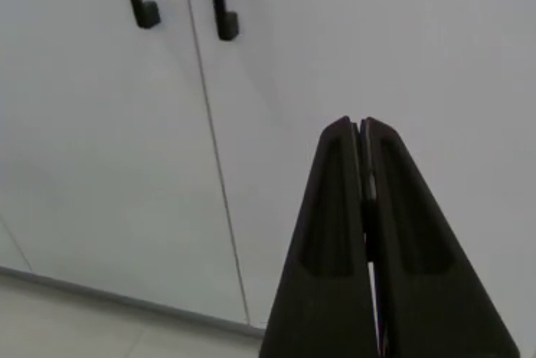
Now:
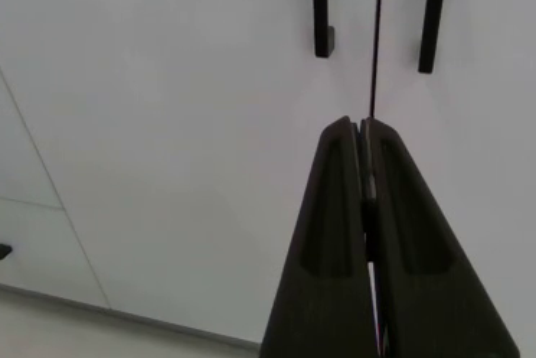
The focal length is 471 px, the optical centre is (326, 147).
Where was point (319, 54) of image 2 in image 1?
[142, 26]
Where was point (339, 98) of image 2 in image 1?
[173, 67]
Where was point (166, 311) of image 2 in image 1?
[79, 275]
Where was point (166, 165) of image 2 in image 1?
[49, 132]
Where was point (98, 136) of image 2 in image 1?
out of view
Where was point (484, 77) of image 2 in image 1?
[282, 45]
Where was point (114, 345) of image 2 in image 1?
[40, 310]
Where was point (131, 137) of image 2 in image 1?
[16, 106]
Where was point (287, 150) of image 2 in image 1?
[143, 116]
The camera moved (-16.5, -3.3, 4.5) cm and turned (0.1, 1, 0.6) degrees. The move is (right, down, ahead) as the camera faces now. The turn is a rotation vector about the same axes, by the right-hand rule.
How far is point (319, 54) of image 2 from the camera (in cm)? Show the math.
Same point in image 1: (142, 26)
Lens distortion: small
With the camera's turn undone = (142, 26) rotated by (-0.1, -1, -0.6) degrees = (131, 28)
Parallax in x = 131 - 319 = -188 px
Pixels from centre = 131 - 326 = -195 px
Depth = (focal length × move right - pixels from centre × move ahead) / parallax = (471 × (-16.5) - (-195) × 4.5) / (-188) = (-7771.5 - (-877.5)) / (-188) = -6894 / (-188) = 36.7 cm
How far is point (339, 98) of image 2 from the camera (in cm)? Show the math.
Same point in image 1: (173, 67)
Lens distortion: small
With the camera's turn undone = (173, 67) rotated by (-0.1, -1, -0.6) degrees = (163, 69)
Parallax in x = 163 - 339 = -176 px
Pixels from centre = 163 - 326 = -163 px
Depth = (focal length × move right - pixels from centre × move ahead) / parallax = (471 × (-16.5) - (-163) × 4.5) / (-176) = (-7771.5 - (-733.5)) / (-176) = -7038 / (-176) = 40.0 cm
